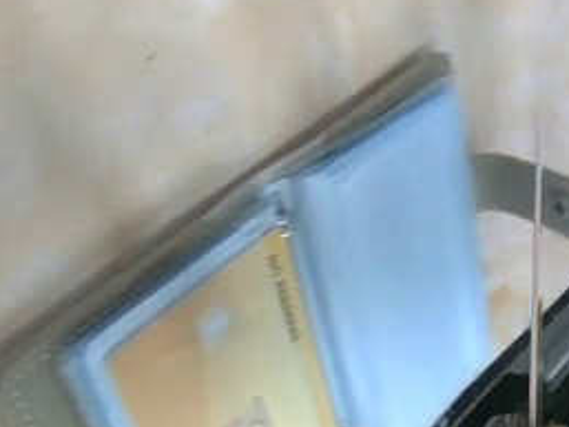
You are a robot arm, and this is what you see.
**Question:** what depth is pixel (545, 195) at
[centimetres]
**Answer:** 29.3

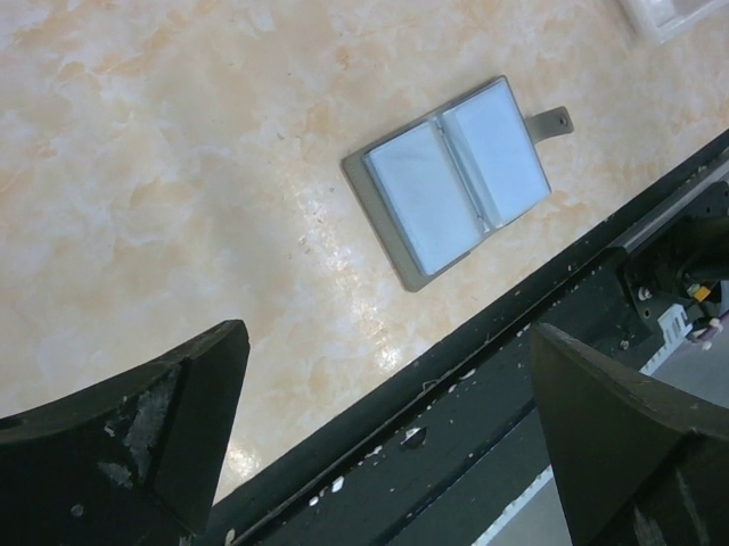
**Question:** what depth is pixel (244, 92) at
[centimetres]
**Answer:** 29.9

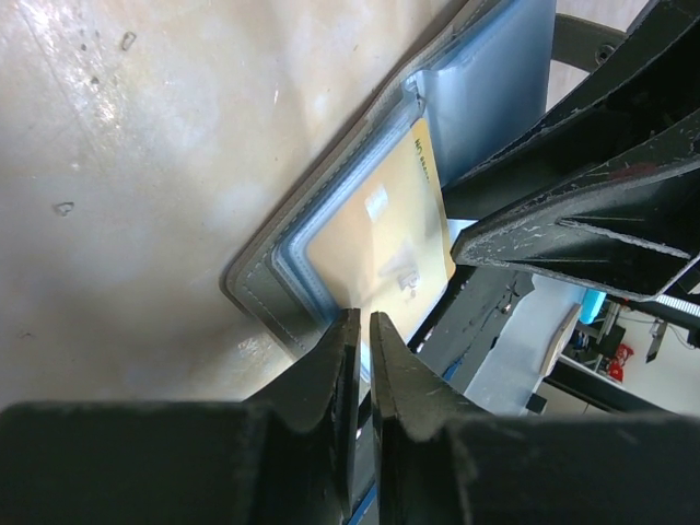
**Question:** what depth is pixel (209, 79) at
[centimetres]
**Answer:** 9.0

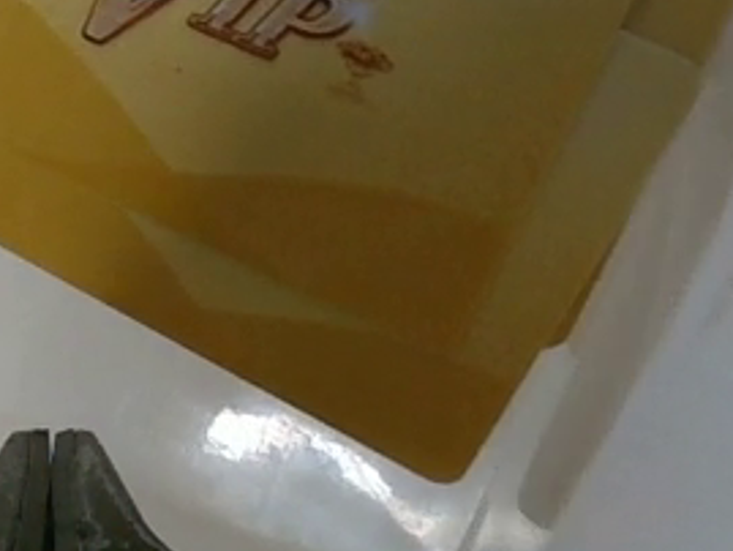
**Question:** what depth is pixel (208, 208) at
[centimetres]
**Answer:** 13.1

